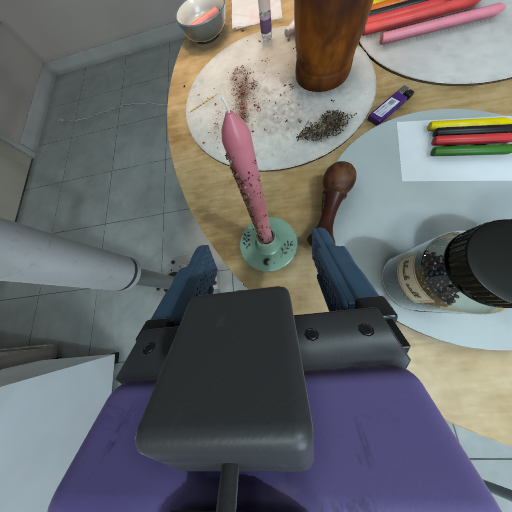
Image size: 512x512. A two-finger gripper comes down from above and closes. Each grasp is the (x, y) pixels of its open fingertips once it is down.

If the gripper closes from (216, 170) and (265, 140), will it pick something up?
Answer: Yes

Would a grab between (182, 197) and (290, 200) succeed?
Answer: No

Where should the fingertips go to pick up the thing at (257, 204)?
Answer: [[193, 185], [288, 126]]

